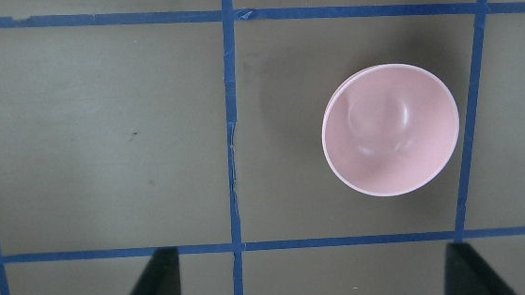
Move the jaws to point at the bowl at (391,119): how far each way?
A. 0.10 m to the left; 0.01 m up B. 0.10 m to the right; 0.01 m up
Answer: B
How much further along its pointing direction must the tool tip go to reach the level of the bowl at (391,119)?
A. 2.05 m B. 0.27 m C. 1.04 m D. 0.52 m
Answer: B
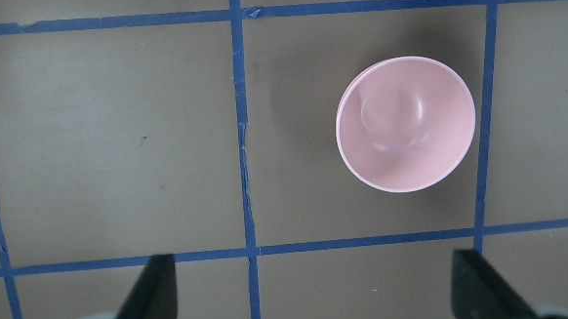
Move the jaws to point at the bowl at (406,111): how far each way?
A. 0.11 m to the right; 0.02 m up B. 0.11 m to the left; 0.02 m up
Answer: A
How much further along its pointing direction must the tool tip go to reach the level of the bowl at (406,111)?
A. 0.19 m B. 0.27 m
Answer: B
